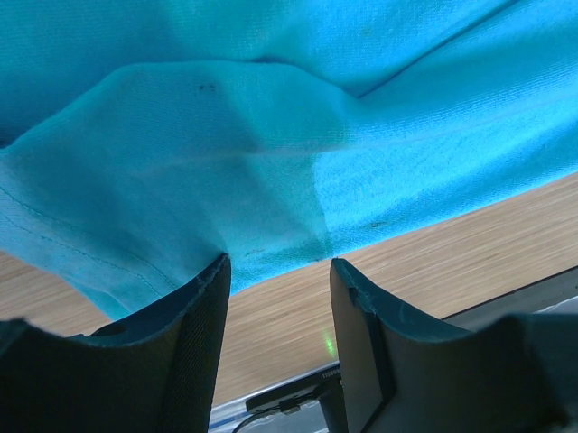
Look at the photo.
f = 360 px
How far does the camera sit from the spot at x=480, y=216 in cm? A rough figure will do. Answer in JSON.
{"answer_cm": 19}
Between the spot at x=160, y=122 and the spot at x=242, y=97, how far is it in cm? A rough figure will do. Answer in JSON.
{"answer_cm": 2}
Say whether the spot at x=136, y=114 is located less than 20 cm from the camera that shot this. Answer in JSON.
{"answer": true}
The spot at x=181, y=237 or the spot at x=65, y=228, which one's closer? Answer in JSON.
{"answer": "spot at x=65, y=228"}
